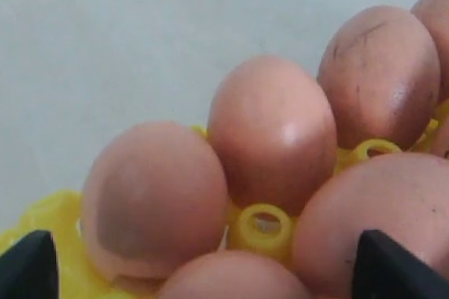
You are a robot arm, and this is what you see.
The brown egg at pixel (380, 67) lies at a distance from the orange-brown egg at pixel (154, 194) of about 9.1 cm.
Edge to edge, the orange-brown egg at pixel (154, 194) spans 4.1 cm.
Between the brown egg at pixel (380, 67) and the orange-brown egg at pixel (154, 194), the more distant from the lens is the brown egg.
